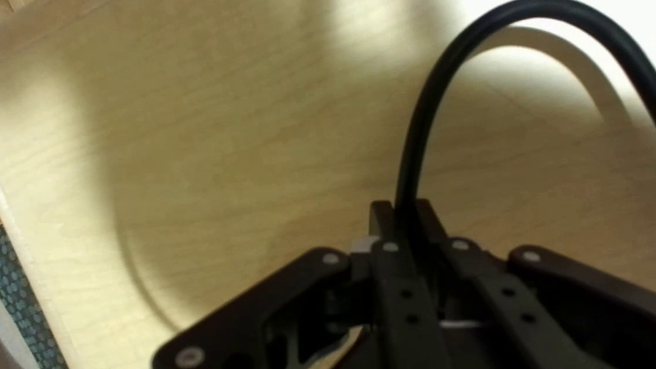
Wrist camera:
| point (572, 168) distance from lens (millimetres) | 172 |
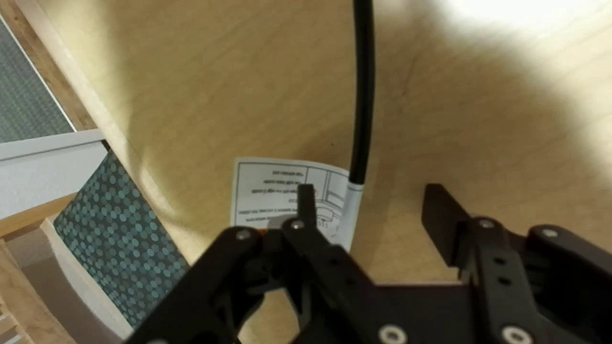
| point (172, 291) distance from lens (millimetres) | 91 |
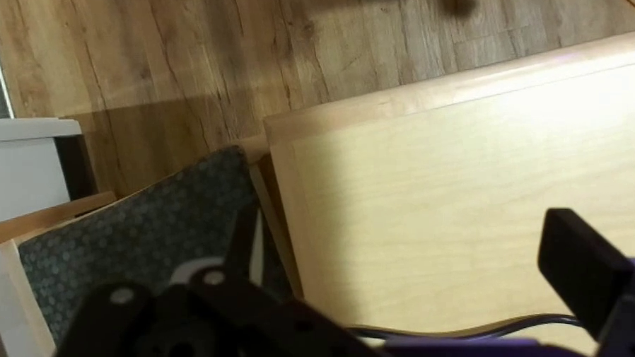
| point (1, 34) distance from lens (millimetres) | 1279 |
